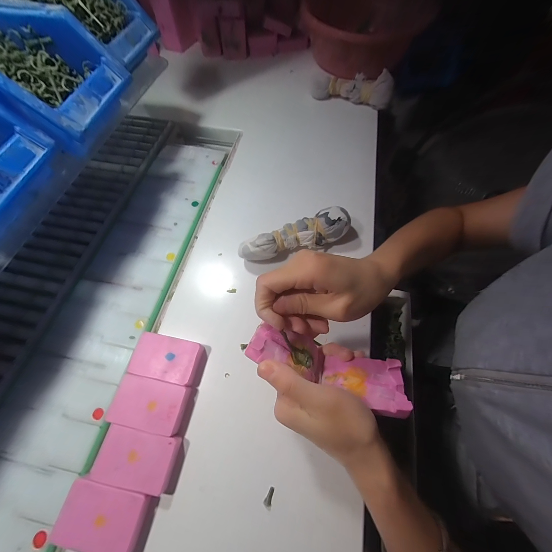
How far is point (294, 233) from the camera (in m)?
0.294
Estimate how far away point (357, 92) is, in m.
0.446
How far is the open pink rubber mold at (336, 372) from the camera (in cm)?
19.8
